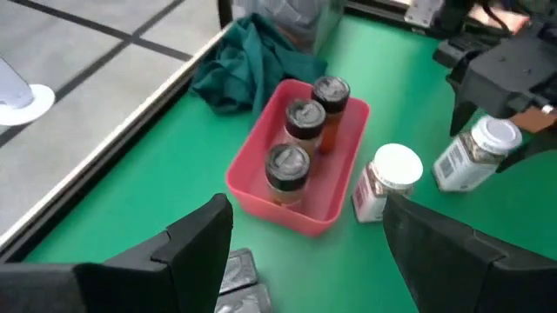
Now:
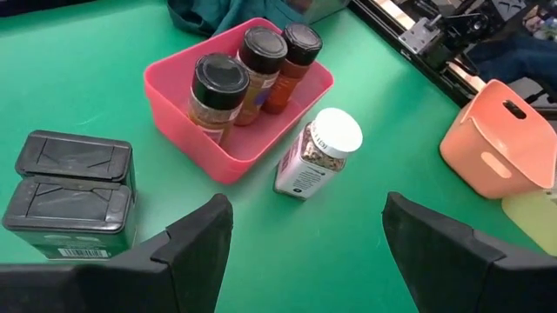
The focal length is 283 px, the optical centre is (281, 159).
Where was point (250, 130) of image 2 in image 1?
[315, 178]
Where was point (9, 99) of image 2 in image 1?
[140, 235]
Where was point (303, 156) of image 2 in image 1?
[376, 195]
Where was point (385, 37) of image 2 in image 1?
[392, 23]
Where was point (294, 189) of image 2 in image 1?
[376, 218]
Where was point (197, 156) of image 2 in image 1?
[288, 223]
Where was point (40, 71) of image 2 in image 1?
[147, 203]
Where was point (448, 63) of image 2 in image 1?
[465, 18]
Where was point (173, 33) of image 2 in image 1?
[218, 121]
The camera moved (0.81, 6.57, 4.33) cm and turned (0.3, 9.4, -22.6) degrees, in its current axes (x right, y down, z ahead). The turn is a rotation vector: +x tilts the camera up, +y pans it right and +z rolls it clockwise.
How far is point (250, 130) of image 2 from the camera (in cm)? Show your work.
In image 1: (315, 178)
Lens distortion: small
With the camera's turn undone = (315, 178) rotated by (-0.3, -9.4, 22.6) degrees = (259, 182)
Shift in y = 182 − 130 = 52 px
Pixels from centre = 182 − 159 = 23 px
Depth = (focal length × move down − pixels from centre × move ahead) / shift = (283 × 6.57 − 23 × 4.33) / 52 = (1859.31 − 99.59) / 52 = 1759.72 / 52 = 33.8 cm
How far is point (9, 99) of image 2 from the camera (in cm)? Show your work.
In image 1: (140, 235)
Lens distortion: small
With the camera's turn undone = (140, 235) rotated by (-0.3, -9.4, 22.6) degrees = (55, 169)
Shift in y = 169 − 99 = 70 px
Pixels from centre = 169 − 159 = 10 px
Depth = (focal length × move down − pixels from centre × move ahead) / shift = (283 × 6.57 − 10 × 4.33) / 70 = (1859.31 − 43.3) / 70 = 1816.01 / 70 = 25.9 cm
